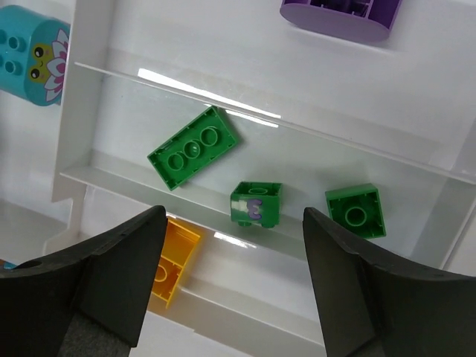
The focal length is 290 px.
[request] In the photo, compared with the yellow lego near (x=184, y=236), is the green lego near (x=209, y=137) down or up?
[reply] Up.
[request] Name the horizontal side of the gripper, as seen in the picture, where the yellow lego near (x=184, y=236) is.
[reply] Left.
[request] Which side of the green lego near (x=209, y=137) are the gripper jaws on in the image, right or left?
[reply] Right.
